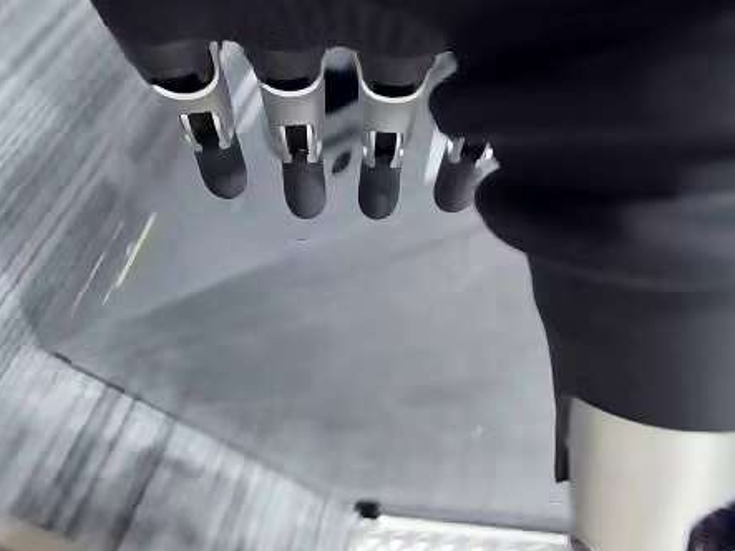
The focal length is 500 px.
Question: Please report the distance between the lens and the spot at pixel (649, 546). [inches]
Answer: I'd say 3.0 inches.

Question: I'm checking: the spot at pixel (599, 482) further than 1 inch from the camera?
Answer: Yes

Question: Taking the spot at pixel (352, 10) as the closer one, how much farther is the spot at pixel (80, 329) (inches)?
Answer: The spot at pixel (80, 329) is farther by 21.2 inches.

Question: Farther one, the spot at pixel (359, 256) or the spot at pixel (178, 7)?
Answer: The more distant is the spot at pixel (359, 256).

